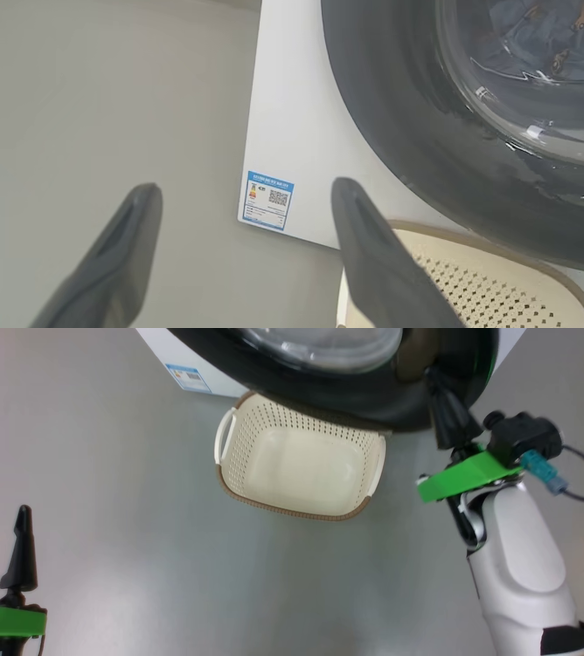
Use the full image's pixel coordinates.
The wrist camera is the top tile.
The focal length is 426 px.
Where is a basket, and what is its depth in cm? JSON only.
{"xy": [486, 326], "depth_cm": 53.0}
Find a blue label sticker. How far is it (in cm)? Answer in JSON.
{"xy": [267, 198], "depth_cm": 58.0}
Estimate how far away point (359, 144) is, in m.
0.486
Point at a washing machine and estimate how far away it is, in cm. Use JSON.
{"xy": [293, 75], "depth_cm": 45.6}
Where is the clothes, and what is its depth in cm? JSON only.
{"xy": [550, 29], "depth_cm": 47.0}
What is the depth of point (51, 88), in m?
0.840
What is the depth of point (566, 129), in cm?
42.4
